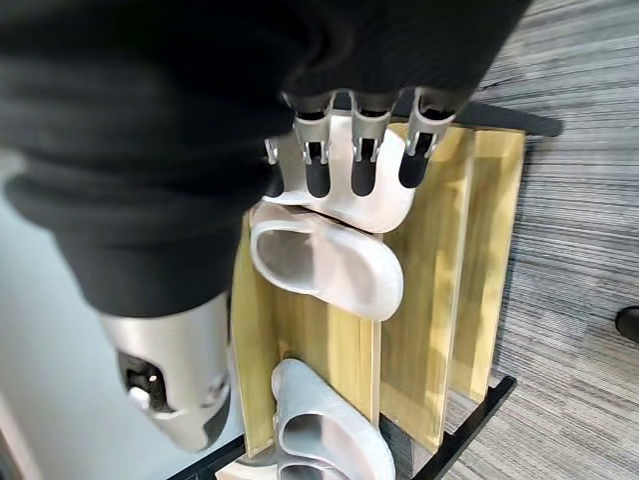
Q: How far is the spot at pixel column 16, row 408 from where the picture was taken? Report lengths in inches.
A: About 12.6 in.
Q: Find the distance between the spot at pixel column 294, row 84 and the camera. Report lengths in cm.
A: About 6.4 cm.
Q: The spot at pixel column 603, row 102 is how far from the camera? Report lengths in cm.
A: About 45.6 cm.
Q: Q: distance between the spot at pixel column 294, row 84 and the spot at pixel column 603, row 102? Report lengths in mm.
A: About 620 mm.
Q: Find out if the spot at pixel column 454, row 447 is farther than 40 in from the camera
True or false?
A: False.
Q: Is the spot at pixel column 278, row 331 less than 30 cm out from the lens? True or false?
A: False.
